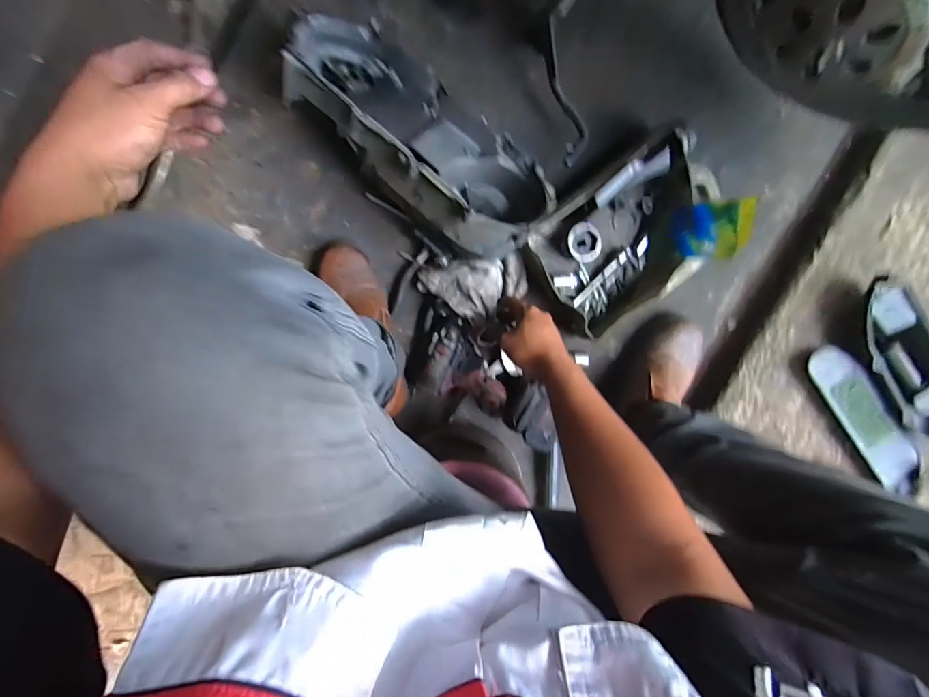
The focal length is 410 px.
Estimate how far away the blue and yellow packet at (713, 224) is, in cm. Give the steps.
Endpoints: (668, 236), (753, 226)
Physical size ≈ 12.7 cm
Size in the image = √((753 - 668)² + (236 - 226)²) = 86 px
Depth = focal length × physical size / size in the image = 410 × 12.7 / 86 = 60.5 cm
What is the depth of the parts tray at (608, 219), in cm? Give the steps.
Endpoints: (538, 301), (711, 174)
Physical size ≈ 34.7 cm
Size in the image = √((711 - 538)² + (301 - 174)²) = 215 px
Depth = focal length × physical size / size in the image = 410 × 34.7 / 215 = 66.2 cm
